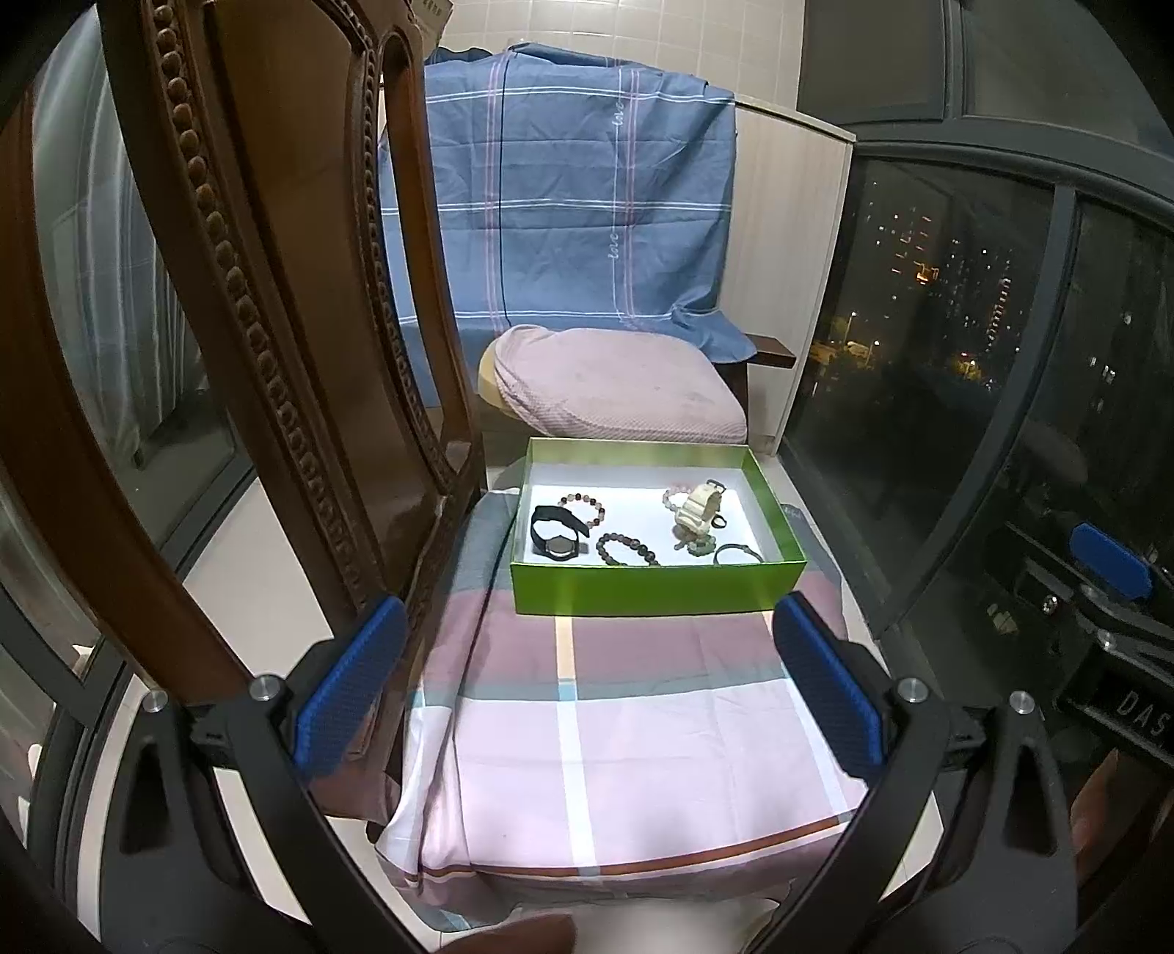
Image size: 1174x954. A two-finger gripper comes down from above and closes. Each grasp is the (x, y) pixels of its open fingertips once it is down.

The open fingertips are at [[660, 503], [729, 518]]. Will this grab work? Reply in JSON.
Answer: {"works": true}

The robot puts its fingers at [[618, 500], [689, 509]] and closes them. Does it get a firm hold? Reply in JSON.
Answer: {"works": false, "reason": "finger_hits_object"}

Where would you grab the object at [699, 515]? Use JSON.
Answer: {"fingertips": [[671, 520], [732, 501]]}

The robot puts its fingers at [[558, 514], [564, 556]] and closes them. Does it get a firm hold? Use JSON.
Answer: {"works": true}

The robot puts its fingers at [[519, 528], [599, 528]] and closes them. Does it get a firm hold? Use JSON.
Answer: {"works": true}

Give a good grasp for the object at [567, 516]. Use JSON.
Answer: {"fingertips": [[522, 533], [597, 530]]}

